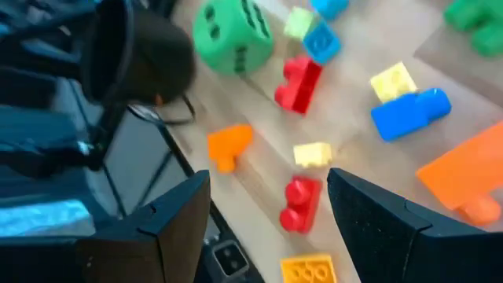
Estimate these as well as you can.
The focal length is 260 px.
Prompt: Find the left/right offset of the orange brick at 464,176 relative to the tips of the gripper.
Response: Approximately 16 centimeters right.

Prompt: How far ahead along the tool axis is the blue brick at 409,115 from the TCP?
Response: I'd say 13 centimeters.

Prompt: Relative to my fingertips, how far to the side is the blue brick at 409,115?
Response: Around 13 centimeters right.

